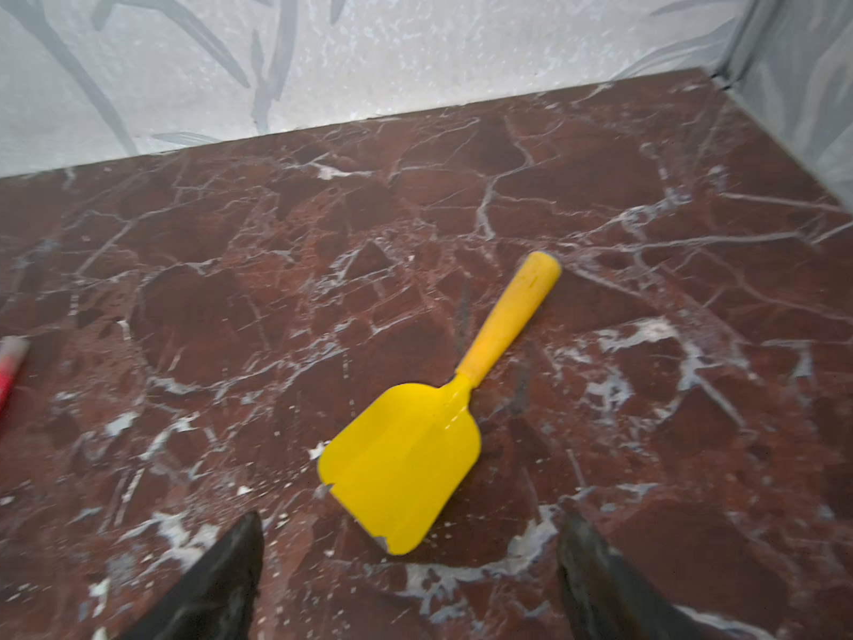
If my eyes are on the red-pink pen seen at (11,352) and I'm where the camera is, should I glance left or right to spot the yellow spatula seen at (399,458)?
right
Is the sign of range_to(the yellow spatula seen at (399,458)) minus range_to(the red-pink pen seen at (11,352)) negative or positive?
negative
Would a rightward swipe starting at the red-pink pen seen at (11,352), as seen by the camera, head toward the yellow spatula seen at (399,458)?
yes
